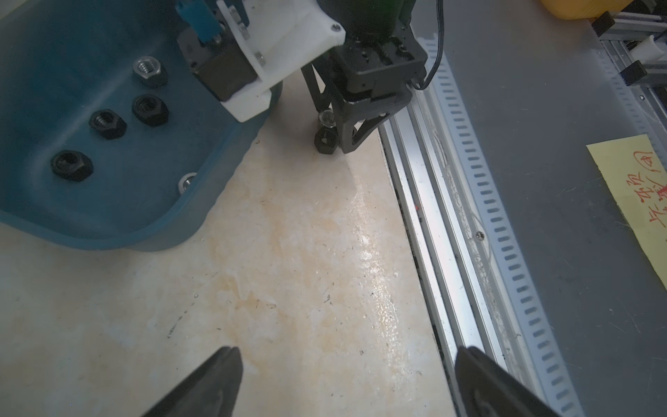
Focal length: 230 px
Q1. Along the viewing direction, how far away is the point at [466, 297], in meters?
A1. Close to 0.241 m.

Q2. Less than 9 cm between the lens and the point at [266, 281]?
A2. no

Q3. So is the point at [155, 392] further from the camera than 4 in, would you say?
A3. yes

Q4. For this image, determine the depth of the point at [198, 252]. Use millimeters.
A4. Roughly 199 mm from the viewpoint.

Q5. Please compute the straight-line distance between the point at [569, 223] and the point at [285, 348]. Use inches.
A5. Straight line: 14.5 in.

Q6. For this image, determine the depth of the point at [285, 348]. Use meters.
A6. Roughly 0.194 m.

